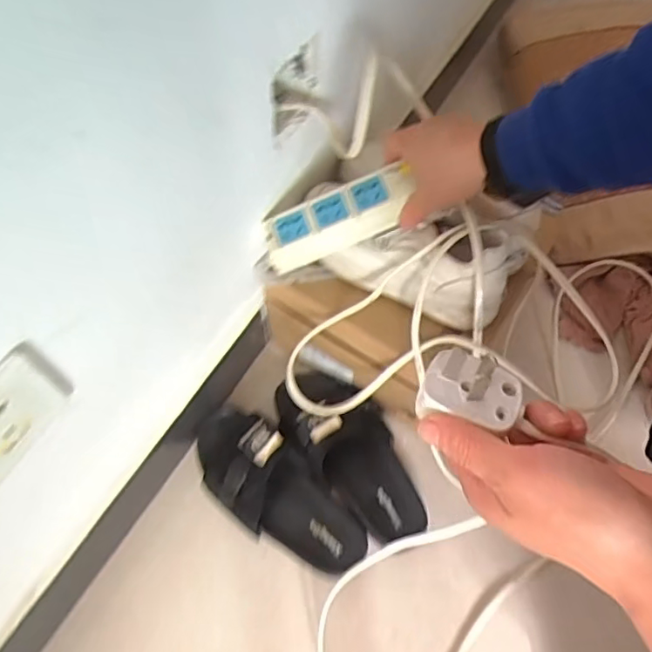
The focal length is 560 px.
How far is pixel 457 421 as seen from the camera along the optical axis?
0.927 ft

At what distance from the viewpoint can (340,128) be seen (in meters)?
0.64

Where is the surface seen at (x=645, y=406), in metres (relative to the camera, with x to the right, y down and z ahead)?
(0.419, 0.106, 0.734)

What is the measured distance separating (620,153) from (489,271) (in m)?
0.19

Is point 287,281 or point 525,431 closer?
point 525,431

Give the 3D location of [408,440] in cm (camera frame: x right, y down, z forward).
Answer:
(10.1, 14.1, 68.6)

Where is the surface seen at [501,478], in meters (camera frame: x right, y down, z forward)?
(0.079, 0.068, 0.252)

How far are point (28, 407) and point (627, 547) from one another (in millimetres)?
366

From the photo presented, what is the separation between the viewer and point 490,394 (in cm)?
30.0

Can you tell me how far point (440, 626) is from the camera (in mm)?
612

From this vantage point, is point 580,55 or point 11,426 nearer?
point 11,426

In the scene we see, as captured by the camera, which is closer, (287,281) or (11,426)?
(11,426)

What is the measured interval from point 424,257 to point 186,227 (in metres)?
0.25

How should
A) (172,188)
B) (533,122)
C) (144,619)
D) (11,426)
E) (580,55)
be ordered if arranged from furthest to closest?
(580,55) > (144,619) > (172,188) > (533,122) > (11,426)

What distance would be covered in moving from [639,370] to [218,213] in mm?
582

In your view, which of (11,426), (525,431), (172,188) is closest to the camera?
(525,431)

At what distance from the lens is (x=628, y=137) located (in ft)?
1.20

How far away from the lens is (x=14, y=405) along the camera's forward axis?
0.38 meters

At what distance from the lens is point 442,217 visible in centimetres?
58.1

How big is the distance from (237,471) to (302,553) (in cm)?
12.3

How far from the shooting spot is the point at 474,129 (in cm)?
48.6

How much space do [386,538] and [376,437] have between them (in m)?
0.12

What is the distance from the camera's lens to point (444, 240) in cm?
56.0
